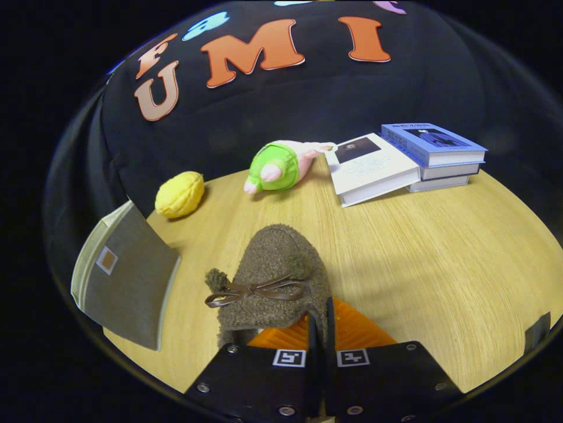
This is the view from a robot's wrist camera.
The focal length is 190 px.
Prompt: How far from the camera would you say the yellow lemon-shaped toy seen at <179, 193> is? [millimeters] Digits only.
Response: 484

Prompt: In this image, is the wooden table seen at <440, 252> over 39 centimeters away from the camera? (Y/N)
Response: N

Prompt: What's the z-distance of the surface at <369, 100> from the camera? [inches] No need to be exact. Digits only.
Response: 20

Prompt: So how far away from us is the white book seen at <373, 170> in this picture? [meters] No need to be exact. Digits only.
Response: 0.32

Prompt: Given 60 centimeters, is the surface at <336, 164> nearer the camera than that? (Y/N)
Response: Y

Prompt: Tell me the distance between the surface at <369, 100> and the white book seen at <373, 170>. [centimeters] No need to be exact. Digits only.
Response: 40

